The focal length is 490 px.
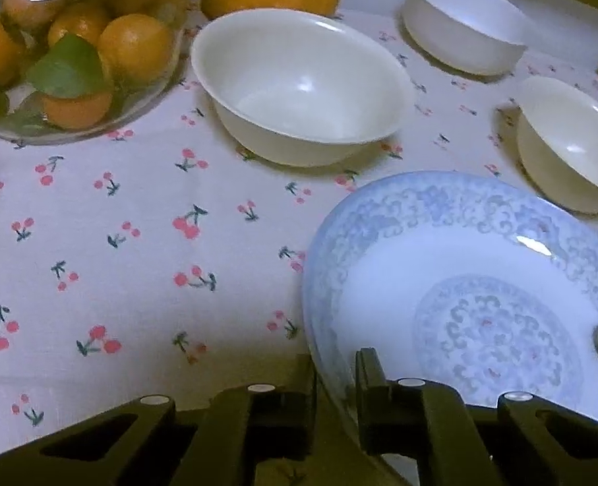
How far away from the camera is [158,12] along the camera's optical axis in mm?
239

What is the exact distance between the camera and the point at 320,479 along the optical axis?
16.2cm

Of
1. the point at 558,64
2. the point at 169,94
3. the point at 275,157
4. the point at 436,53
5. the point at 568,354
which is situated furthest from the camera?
the point at 558,64

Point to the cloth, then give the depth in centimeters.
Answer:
(89, 225), 20.3 centimeters

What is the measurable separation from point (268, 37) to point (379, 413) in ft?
0.750

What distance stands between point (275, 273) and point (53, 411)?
0.109 m

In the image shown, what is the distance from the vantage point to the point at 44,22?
0.202 metres

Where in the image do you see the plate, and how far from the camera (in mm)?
(472,264), 218 mm

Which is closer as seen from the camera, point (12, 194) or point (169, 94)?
point (12, 194)

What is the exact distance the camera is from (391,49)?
35.6 cm

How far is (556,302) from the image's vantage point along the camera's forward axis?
212mm

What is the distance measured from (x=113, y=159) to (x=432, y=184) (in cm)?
15.4

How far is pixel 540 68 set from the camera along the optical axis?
411 millimetres

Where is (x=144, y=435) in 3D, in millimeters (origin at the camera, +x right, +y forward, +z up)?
(-27, 78, -33)

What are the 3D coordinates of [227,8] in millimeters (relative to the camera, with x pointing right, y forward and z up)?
(-49, 292, 152)

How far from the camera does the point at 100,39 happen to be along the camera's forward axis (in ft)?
0.740

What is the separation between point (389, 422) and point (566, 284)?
0.546 feet

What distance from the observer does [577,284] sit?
0.217 meters

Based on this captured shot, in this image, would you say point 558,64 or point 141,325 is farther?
point 558,64
